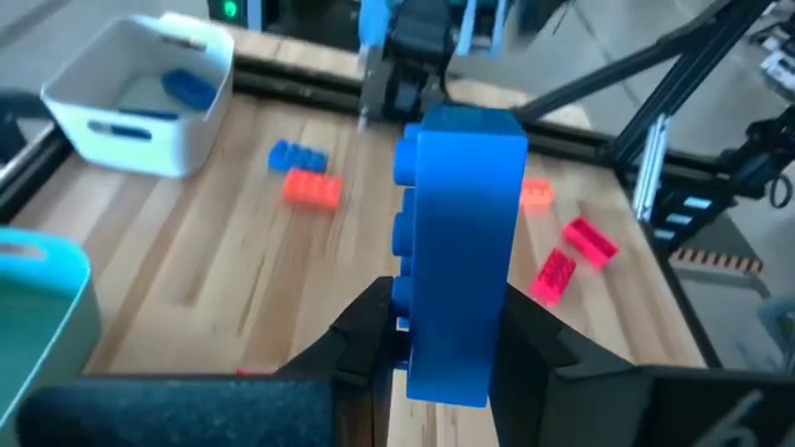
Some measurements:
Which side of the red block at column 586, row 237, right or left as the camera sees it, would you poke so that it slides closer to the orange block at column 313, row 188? right
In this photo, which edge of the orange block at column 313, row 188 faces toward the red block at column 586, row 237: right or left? right
